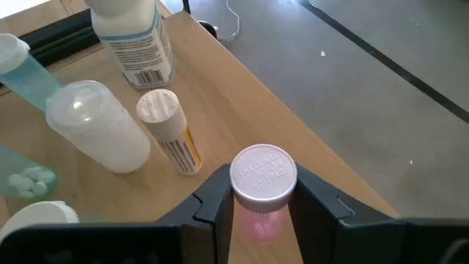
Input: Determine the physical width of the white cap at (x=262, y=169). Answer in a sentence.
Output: I'd put it at 2.4 cm.
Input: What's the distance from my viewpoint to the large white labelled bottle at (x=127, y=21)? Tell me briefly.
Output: 14.5 cm.
